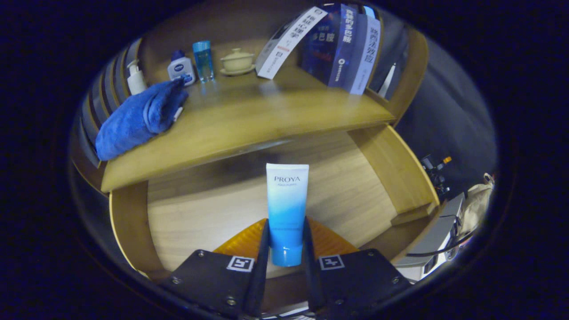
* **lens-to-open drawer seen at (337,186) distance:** 24.2 centimeters
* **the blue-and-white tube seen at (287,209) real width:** 3.3 centimeters
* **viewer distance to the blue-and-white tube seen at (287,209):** 12.2 centimeters
